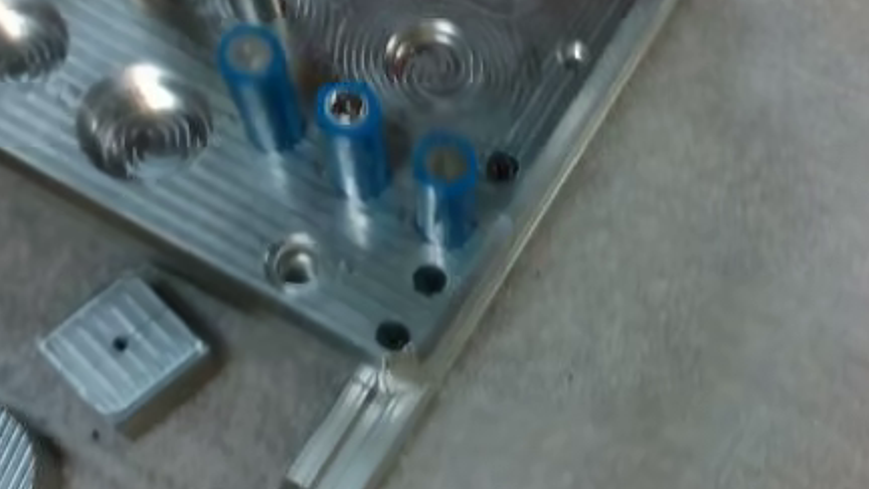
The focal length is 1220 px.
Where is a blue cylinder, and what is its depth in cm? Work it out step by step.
Pixel: (250, 51)
Edges: (234, 96), (290, 77)
Span in pixels = sqrt((290 - 234)^2 + (96 - 77)^2) = 59 px
Real span: about 1.7 cm
Depth = focal length * real span / span in pixels = 1220 * 1.7 / 59 = 35.2 cm
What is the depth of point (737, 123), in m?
0.48
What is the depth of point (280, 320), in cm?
38.9
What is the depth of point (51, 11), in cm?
39.1
